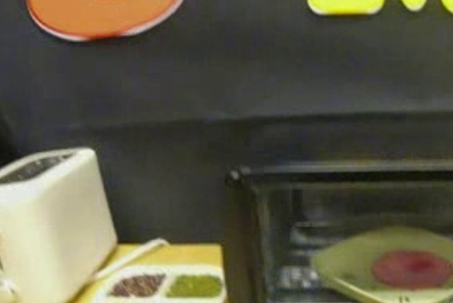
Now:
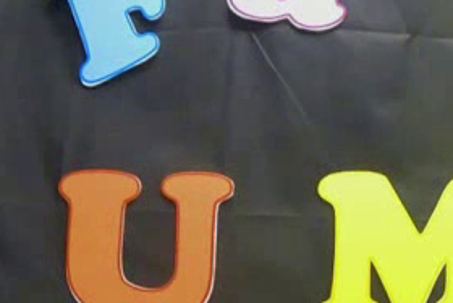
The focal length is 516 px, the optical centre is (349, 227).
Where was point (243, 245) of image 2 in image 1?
out of view
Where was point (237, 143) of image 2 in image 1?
out of view
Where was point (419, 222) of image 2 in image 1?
out of view
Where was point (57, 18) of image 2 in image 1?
out of view
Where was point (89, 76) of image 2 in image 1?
out of view
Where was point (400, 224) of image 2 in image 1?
out of view
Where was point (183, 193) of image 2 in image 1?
out of view
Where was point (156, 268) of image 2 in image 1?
out of view
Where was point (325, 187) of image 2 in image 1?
out of view
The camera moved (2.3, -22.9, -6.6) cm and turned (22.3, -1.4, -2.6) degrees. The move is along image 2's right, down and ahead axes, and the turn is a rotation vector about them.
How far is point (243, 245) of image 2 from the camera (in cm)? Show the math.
In image 1: out of view, so can't triangulate
Estimated depth ≈ 81.3 cm
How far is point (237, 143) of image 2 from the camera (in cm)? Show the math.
In image 1: out of view, so can't triangulate
Estimated depth ≈ 83.4 cm
